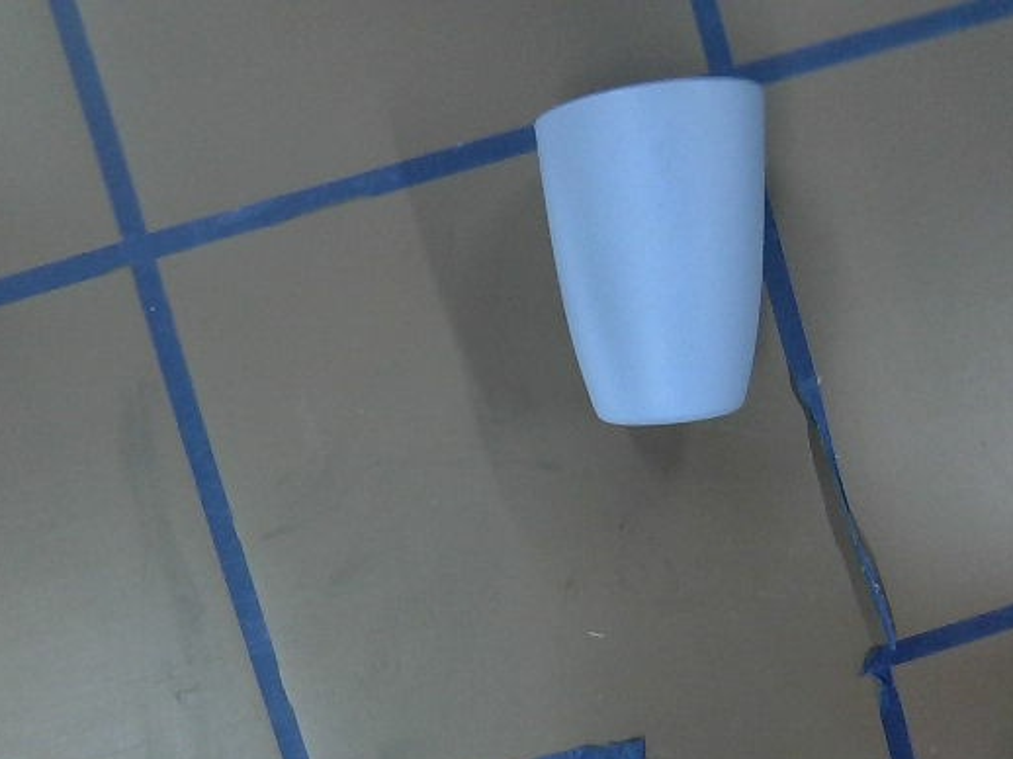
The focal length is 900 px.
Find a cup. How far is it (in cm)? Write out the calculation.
Location: (652, 167)
Edge pixels: (646, 85), (683, 421)
Apparent size = √((683 − 646)² + (421 − 85)²) = 338 px
Physical size ≈ 10.9 cm
Depth = focal length × physical size ÷ apparent size = 900 × 10.9 ÷ 338 = 29.0 cm
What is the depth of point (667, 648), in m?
0.369
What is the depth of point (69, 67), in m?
0.341
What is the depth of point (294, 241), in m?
0.350
